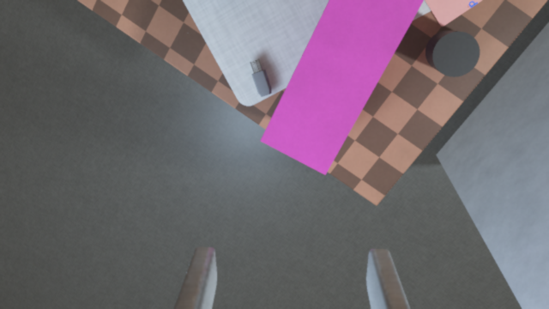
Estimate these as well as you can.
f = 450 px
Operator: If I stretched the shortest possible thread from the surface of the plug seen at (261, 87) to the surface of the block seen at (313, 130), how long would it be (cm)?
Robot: 2.6
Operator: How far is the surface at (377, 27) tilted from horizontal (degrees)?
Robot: 0
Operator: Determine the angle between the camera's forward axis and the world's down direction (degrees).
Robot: 20
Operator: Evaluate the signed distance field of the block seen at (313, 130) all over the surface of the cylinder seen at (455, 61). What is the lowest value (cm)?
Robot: 4.4
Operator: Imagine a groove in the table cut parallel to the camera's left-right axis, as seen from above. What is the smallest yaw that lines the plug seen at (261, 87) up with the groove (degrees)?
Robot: 71
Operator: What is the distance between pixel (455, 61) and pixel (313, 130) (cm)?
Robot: 18.2
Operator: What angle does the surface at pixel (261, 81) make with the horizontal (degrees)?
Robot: 1
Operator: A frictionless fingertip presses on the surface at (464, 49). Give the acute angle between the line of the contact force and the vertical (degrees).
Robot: 0
